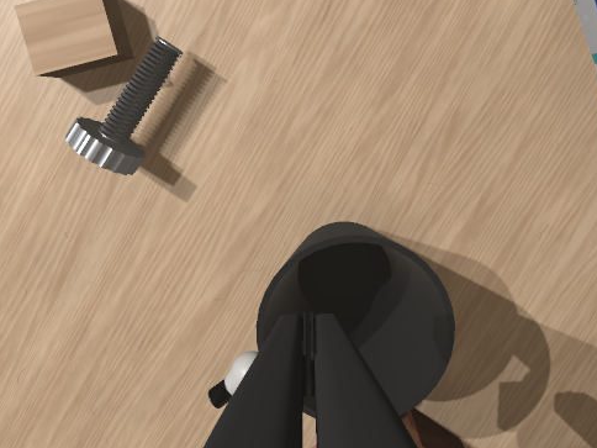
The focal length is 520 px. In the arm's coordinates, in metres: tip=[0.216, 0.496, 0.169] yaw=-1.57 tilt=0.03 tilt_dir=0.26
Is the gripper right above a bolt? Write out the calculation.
Bolt: pixel (125, 115)
Going straight down, the gripper lands at: (309, 254)
Offset right in the picture ≈ -0.091 m
Offset up in the picture ≈ 0.057 m
Picture right, in the arm's axes = (cos(yaw), sin(yaw)) = (cos(-1.57), sin(-1.57)) = (0.001, -1.000)
Picture up, in the arm's axes = (-sin(yaw), cos(yaw)) = (1.000, 0.001)
Move = offset right × picture right + offset up × picture up = -0.091 × (0.001, -1.000) + 0.057 × (1.000, 0.001) = (0.057, 0.091) m
Goal = tip + move = (0.216, 0.496) + (0.057, 0.091) = (0.273, 0.587) m
Length of the move = √(0.057² + 0.091²) = 0.107 m
Lined up (within 0.02 m)? 0.107 ≥ 0.02, so no
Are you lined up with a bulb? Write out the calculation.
Bulb: pixel (232, 380)
Going straight down, the gripper lands at: (309, 254)
Offset right in the picture ≈ -0.042 m
Offset up in the picture ≈ -0.087 m
Picture right, in the arm's axes = (cos(yaw), sin(yaw)) = (cos(-1.57), sin(-1.57)) = (0.001, -1.000)
Picture up, in the arm's axes = (-sin(yaw), cos(yaw)) = (1.000, 0.001)
Move = offset right × picture right + offset up × picture up = -0.042 × (0.001, -1.000) + (-0.087) × (1.000, 0.001) = (-0.087, 0.042) m
Goal = tip + move = (0.216, 0.496) + (-0.087, 0.042) = (0.129, 0.538) m
Length of the move = √((-0.087)² + 0.042²) = 0.097 m
Lined up (within 0.02 m)? 0.097 ≥ 0.02, so no
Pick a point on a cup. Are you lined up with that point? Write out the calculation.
Cup: pixel (369, 306)
Going straight down, the gripper lands at: (309, 254)
Offset right in the picture ≈ 0.034 m
Offset up in the picture ≈ -0.052 m
Picture right, in the arm's axes = (cos(yaw), sin(yaw)) = (cos(-1.57), sin(-1.57)) = (0.001, -1.000)
Picture up, in the arm's axes = (-sin(yaw), cos(yaw)) = (1.000, 0.001)
Move = offset right × picture right + offset up × picture up = 0.034 × (0.001, -1.000) + (-0.052) × (1.000, 0.001) = (-0.052, -0.034) m
Goal = tip + move = (0.216, 0.496) + (-0.052, -0.034) = (0.164, 0.462) m
Length of the move = √((-0.052)² + (-0.034)²) = 0.062 m
Lined up (within 0.02 m)? 0.062 ≥ 0.02, so no
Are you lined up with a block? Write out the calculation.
Block: pixel (74, 31)
Going straight down, the gripper lands at: (309, 254)
Offset right in the picture ≈ -0.115 m
Offset up in the picture ≈ 0.098 m
Picture right, in the arm's axes = (cos(yaw), sin(yaw)) = (cos(-1.57), sin(-1.57)) = (0.001, -1.000)
Picture up, in the arm's axes = (-sin(yaw), cos(yaw)) = (1.000, 0.001)
Move = offset right × picture right + offset up × picture up = -0.115 × (0.001, -1.000) + 0.098 × (1.000, 0.001) = (0.098, 0.115) m
Goal = tip + move = (0.216, 0.496) + (0.098, 0.115) = (0.314, 0.611) m
Length of the move = √(0.098² + 0.115²) = 0.151 m
Lined up (within 0.02 m)? 0.151 ≥ 0.02, so no
